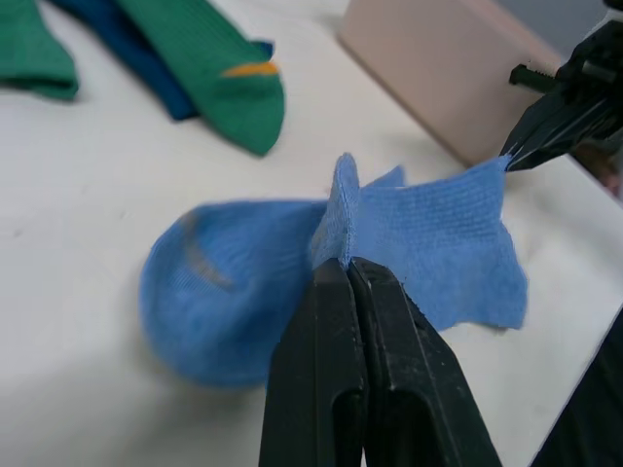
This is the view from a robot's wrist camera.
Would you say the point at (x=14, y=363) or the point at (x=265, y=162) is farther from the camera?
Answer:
The point at (x=265, y=162)
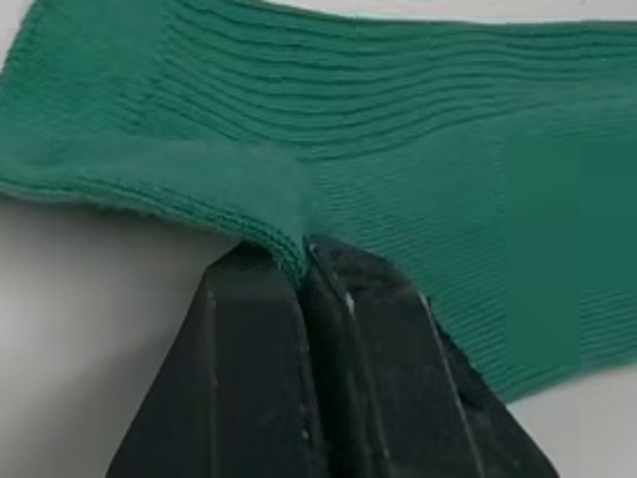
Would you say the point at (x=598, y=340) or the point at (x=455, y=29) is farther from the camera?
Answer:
The point at (x=455, y=29)
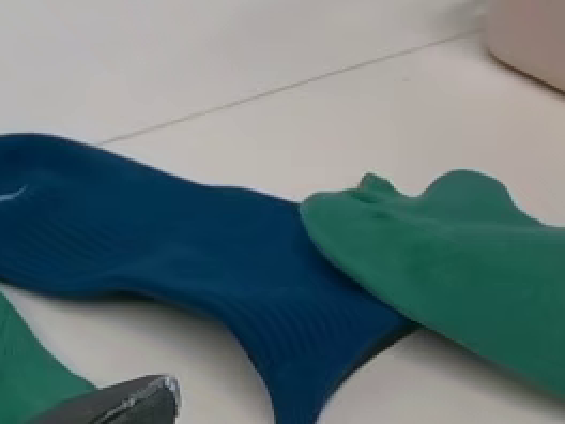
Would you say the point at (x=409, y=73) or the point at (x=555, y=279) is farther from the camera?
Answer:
The point at (x=409, y=73)
